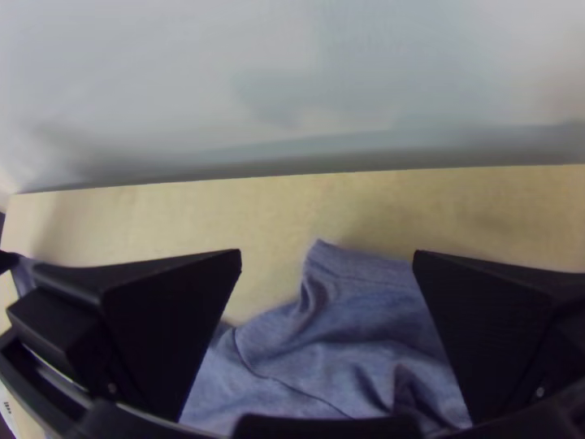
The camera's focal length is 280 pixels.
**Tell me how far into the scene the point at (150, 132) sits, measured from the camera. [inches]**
About 8.8in.

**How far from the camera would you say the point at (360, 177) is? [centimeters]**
About 17.5cm.

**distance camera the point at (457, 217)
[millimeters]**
About 148mm.

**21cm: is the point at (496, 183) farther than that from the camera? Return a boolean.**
False

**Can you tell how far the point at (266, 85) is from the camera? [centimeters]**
About 17.3cm.

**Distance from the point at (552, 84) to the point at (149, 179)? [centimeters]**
About 42.1cm.

